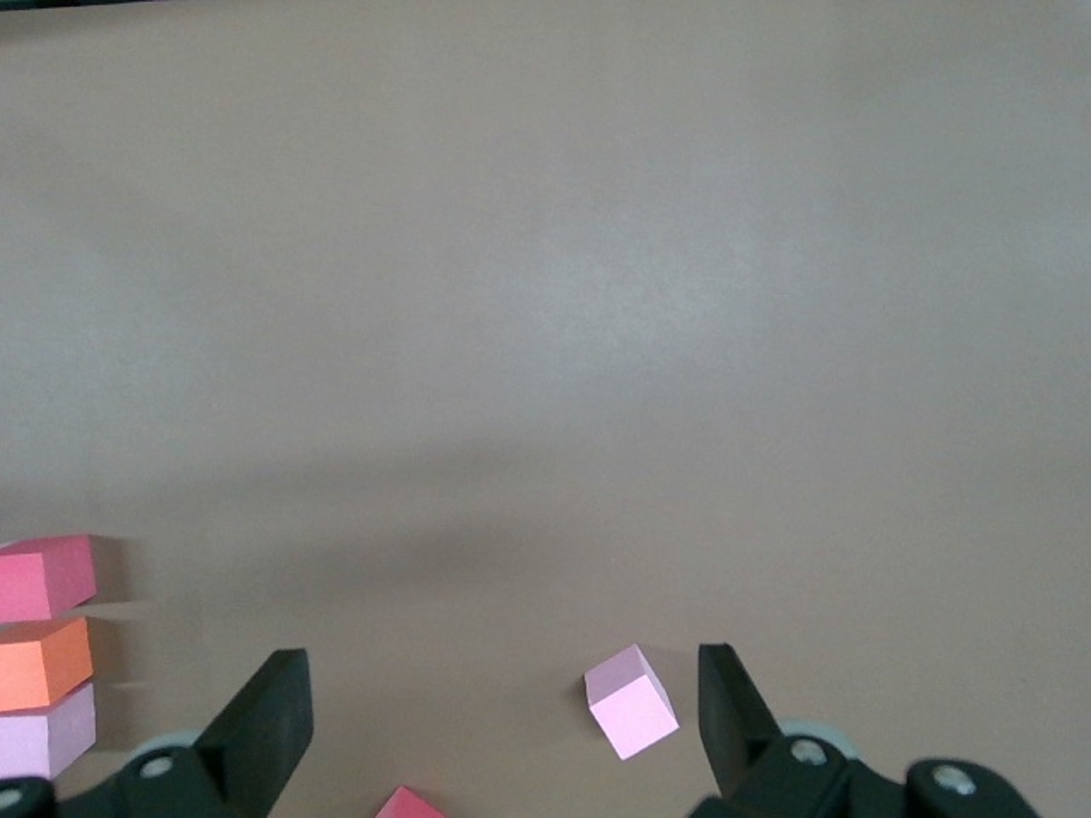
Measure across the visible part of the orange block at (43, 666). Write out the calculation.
Real span: about 7.3 cm
Endpoints: (40, 623), (47, 706)
Span in the image = sqrt((47 - 40)^2 + (706 - 623)^2) = 83 px
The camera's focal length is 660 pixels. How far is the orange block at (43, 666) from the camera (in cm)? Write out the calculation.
Depth = focal length * real span / span in the image = 660 * 7.3 / 83 = 58.0 cm
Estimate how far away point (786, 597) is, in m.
0.642
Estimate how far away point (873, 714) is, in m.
0.652
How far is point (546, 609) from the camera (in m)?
0.637
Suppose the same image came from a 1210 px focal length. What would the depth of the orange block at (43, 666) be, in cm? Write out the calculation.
Depth = focal length * real span / span in the image = 1210 * 7.3 / 83 = 106.4 cm
